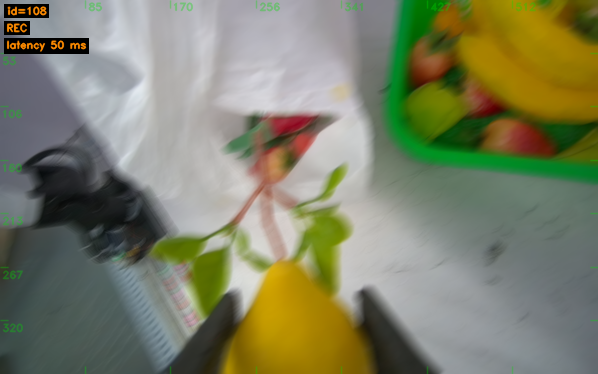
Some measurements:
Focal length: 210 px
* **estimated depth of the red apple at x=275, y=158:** 325 millimetres
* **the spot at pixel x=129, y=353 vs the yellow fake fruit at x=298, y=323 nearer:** The yellow fake fruit at x=298, y=323
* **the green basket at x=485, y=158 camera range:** 209 millimetres
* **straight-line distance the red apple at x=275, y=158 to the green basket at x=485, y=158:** 250 millimetres
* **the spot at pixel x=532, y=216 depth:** 267 millimetres
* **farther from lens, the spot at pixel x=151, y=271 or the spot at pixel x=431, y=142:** The spot at pixel x=151, y=271
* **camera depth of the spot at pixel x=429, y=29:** 318 millimetres
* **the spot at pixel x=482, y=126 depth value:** 283 millimetres
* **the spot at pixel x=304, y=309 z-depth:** 73 millimetres
